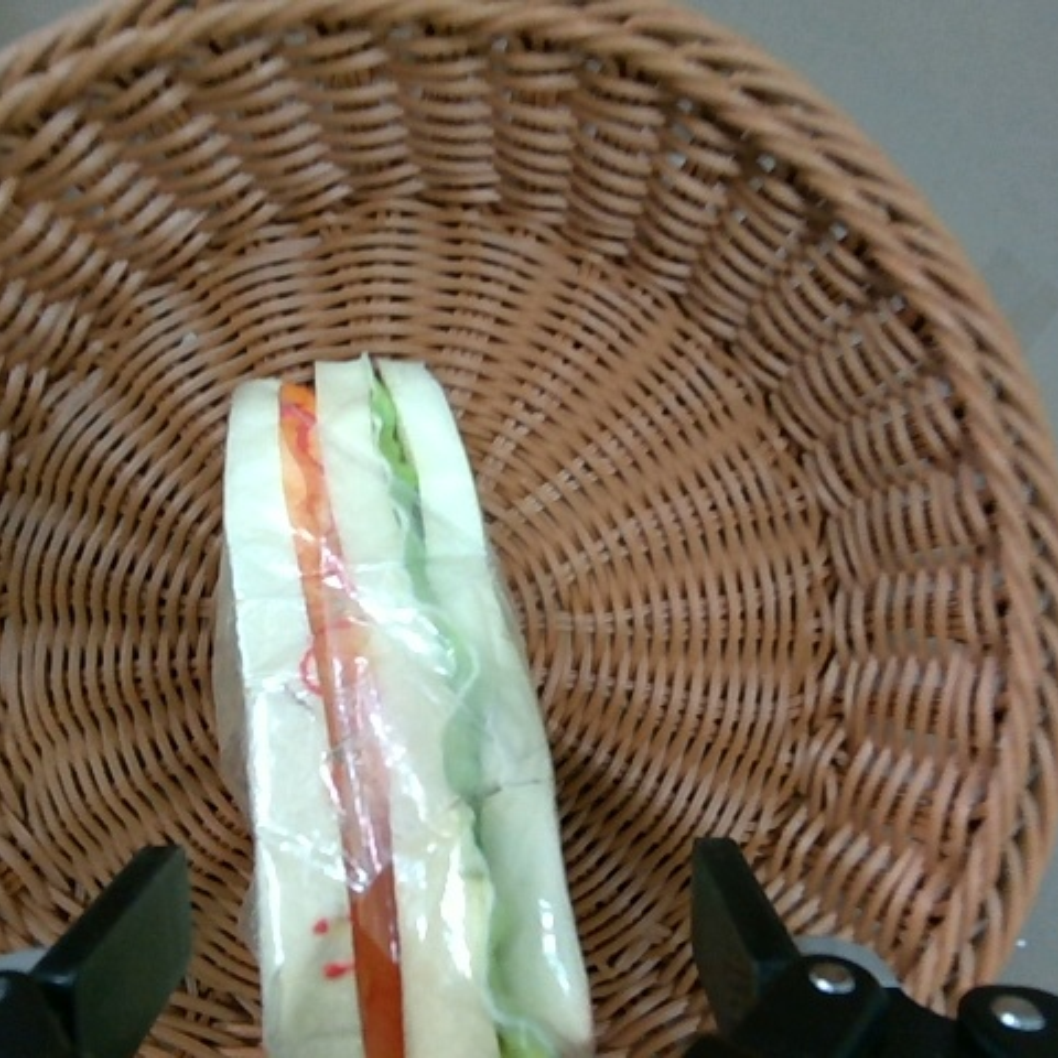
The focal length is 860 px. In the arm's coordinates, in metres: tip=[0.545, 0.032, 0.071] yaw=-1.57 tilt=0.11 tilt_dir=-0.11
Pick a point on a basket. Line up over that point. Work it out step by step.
Basket: pixel (739, 384)
Spot straight below the gripper: (434, 815)
Offset right in the image ≈ 0.077 m
Offset up in the image ≈ 0.088 m
Image right, in the arm's axes = (cos(yaw), sin(yaw)) = (cos(-1.57), sin(-1.57)) = (0.001, -1.000)
Image up, in the arm's axes = (-sin(yaw), cos(yaw)) = (1.000, 0.001)
Move = offset right × image right + offset up × image up = 0.077 × (0.001, -1.000) + 0.088 × (1.000, 0.001) = (0.088, -0.077) m
Goal = tip + move = (0.545, 0.032) + (0.088, -0.077) = (0.633, -0.045) m
Distance to move = √(0.088² + (-0.077)²) = 0.117 m
Lined up before moving (within 0.02 m)? 0.117 ≥ 0.02, so no
